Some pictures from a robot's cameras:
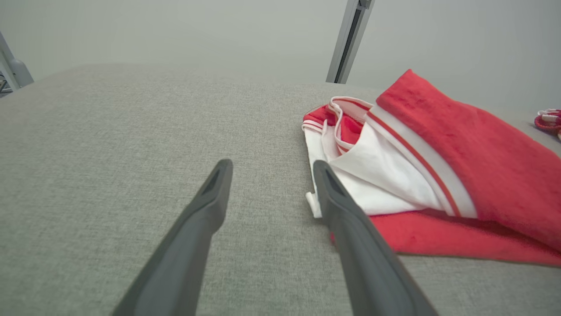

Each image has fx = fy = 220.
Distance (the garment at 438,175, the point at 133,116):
29.2 centimetres
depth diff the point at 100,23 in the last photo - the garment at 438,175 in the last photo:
42.2 centimetres
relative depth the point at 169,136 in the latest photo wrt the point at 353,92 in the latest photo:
-14.3 centimetres
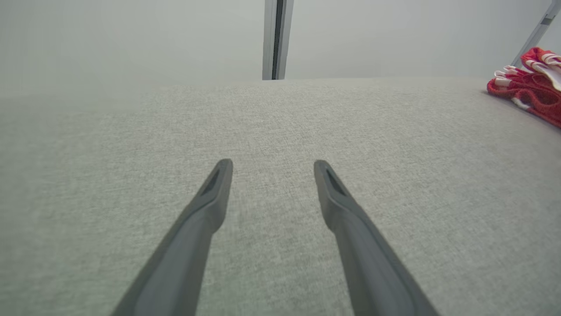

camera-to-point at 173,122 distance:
20.3 centimetres
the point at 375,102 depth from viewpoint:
25.8 centimetres
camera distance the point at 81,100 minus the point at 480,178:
7.2 centimetres
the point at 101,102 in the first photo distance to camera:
25.4 centimetres
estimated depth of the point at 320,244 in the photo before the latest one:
14.6 centimetres
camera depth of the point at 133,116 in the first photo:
23.2 centimetres
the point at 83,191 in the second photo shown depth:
13.5 centimetres
